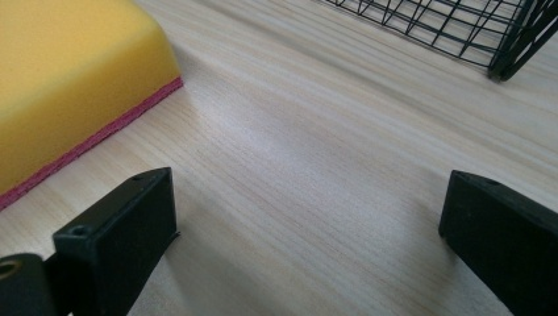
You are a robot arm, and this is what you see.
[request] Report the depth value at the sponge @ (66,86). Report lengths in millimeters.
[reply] I'd say 91 mm.
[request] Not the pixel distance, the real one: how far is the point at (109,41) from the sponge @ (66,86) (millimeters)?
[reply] ~20 mm
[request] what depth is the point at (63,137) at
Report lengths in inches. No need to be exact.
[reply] The depth is 4 in.
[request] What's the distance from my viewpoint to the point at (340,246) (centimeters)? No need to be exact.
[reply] Maybe 9 cm.
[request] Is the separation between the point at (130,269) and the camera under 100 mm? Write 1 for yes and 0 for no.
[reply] 1
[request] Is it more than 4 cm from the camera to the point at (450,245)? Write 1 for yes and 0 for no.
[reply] 1
